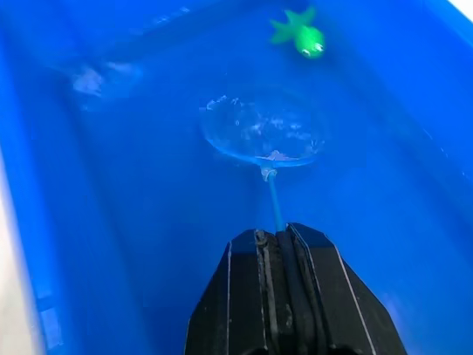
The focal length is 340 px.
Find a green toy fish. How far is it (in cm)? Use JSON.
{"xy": [308, 38], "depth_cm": 18.8}
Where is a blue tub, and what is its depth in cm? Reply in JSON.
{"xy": [418, 187], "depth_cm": 16.1}
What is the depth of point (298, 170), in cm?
16.7
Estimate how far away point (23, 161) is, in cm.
11.2
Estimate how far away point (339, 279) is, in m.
0.065
